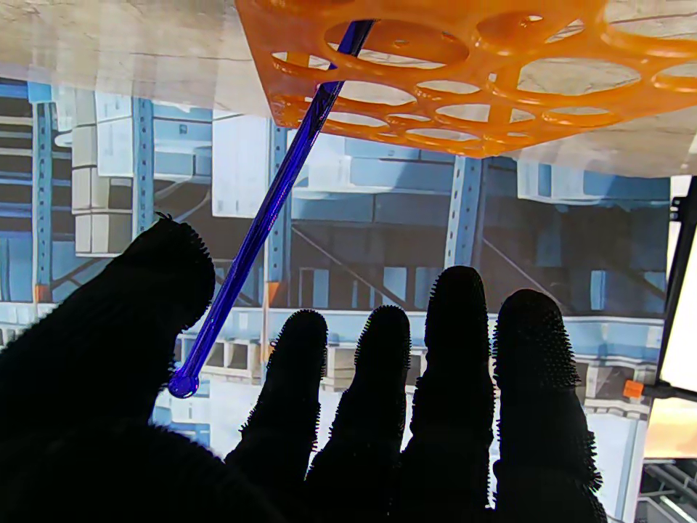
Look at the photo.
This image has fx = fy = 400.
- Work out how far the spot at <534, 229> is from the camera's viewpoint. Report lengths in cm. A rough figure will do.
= 52
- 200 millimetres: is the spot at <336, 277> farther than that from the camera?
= Yes
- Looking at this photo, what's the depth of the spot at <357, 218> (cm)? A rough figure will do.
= 48
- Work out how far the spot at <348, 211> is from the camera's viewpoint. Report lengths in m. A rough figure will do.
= 0.48
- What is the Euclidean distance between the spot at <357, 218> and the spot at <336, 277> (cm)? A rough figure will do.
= 8
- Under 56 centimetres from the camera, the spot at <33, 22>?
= Yes
